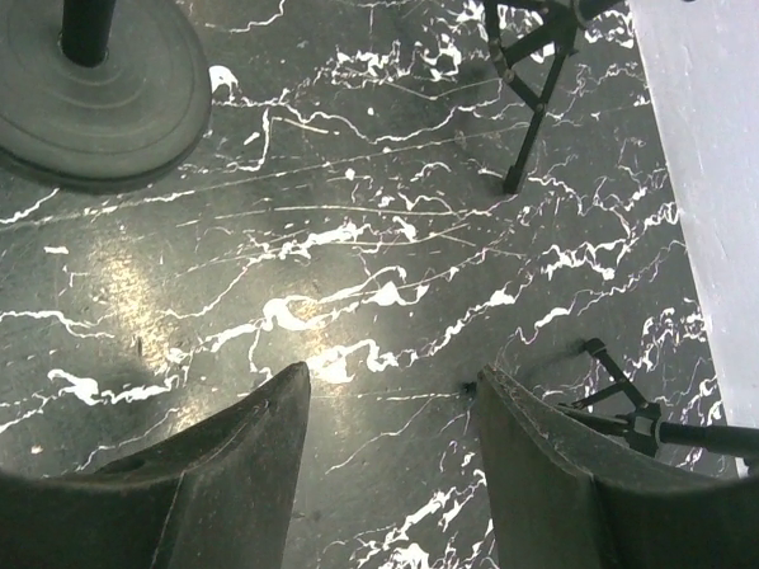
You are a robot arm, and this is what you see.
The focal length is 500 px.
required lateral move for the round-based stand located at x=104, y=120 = left
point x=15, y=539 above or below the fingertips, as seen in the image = below
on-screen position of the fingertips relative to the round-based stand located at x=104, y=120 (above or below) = below
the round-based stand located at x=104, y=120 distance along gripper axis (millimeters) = 139
